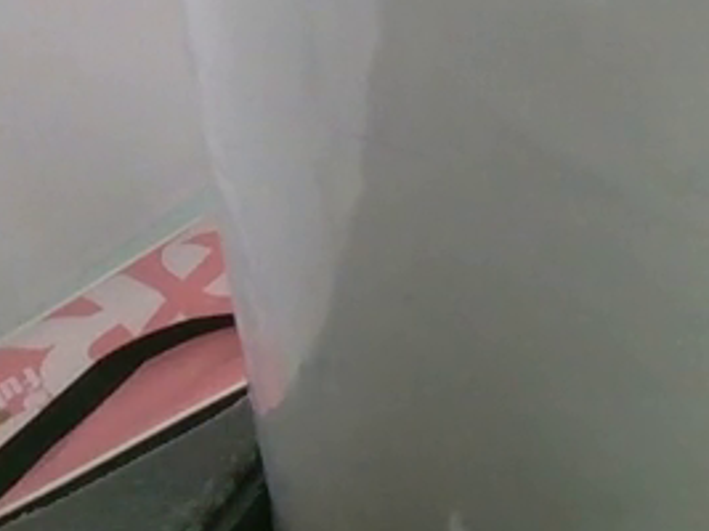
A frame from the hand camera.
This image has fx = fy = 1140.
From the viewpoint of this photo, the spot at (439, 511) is eight centimetres away.
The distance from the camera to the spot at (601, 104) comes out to six centimetres.
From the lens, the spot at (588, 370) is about seven centimetres away.
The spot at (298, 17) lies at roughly six centimetres from the camera.
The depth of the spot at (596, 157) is six centimetres.
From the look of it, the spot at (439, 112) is six centimetres from the camera.
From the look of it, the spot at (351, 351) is eight centimetres from the camera.
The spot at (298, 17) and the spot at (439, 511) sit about three centimetres from each other.
